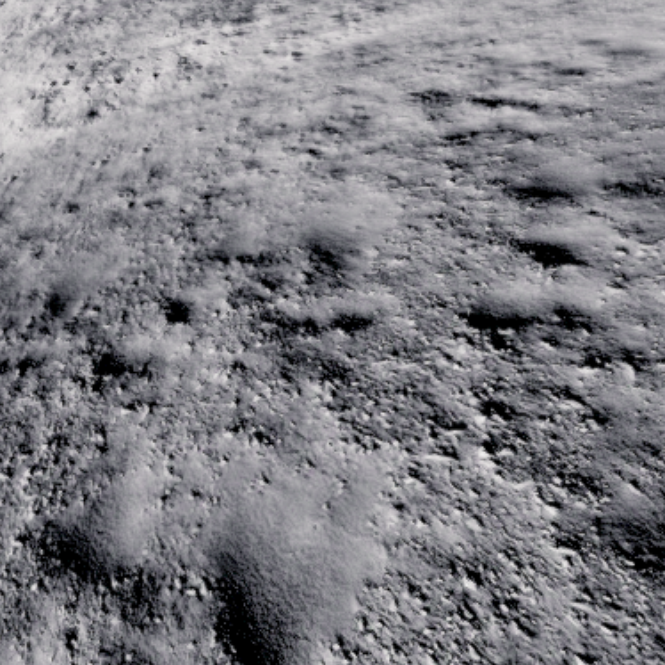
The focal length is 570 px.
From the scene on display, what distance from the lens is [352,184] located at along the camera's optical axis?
8.08m

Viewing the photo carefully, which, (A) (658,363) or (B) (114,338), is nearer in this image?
(A) (658,363)

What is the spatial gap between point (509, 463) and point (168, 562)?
249 centimetres

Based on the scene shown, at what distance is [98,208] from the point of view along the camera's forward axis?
10399 mm

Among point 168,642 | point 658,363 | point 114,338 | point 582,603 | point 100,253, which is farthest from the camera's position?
point 100,253

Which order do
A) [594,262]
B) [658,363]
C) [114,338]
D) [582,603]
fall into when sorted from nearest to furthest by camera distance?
[582,603], [658,363], [594,262], [114,338]

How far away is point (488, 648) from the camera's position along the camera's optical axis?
345 cm

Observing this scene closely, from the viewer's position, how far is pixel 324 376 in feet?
17.4

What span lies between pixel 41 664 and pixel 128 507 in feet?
3.73

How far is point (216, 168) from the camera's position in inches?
400

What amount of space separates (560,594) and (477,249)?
11.2 feet

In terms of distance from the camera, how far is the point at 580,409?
14.3 ft

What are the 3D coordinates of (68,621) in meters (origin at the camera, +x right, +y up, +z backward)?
(-1.87, -1.99, -4.16)

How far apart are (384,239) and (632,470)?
3.59m

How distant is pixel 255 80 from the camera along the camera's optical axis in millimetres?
13393

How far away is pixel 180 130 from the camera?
40.6ft

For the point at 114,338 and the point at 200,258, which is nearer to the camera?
the point at 114,338

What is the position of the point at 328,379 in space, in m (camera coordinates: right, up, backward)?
(-0.07, -0.38, -5.25)

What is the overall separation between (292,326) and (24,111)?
18288 mm

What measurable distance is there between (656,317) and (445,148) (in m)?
4.23

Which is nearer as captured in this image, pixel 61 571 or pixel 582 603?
pixel 582 603

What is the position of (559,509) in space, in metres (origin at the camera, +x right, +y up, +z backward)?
(1.34, -1.03, -3.89)

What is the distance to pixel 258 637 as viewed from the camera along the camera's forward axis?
3.77 meters
